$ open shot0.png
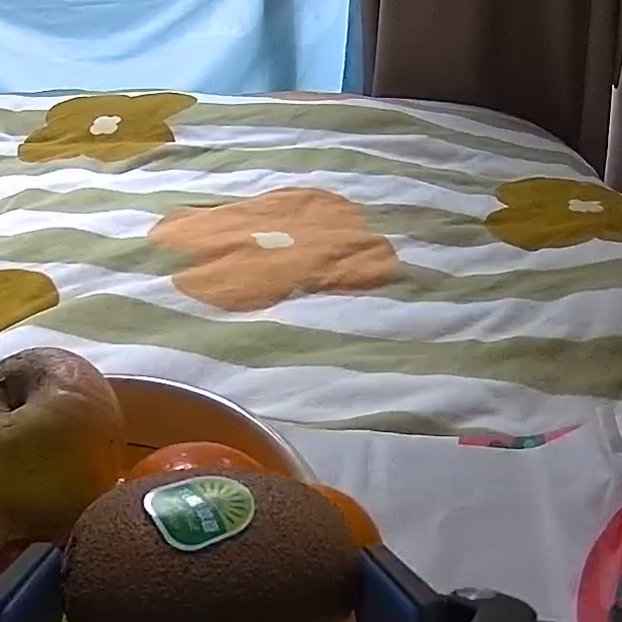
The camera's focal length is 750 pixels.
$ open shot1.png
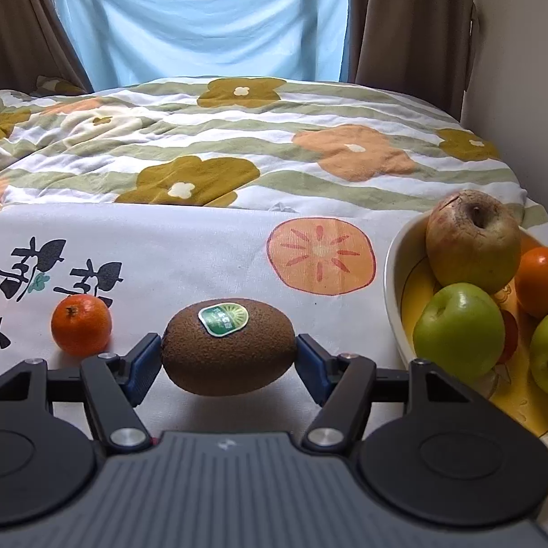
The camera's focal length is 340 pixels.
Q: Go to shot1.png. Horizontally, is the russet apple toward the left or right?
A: right
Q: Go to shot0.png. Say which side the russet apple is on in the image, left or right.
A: left
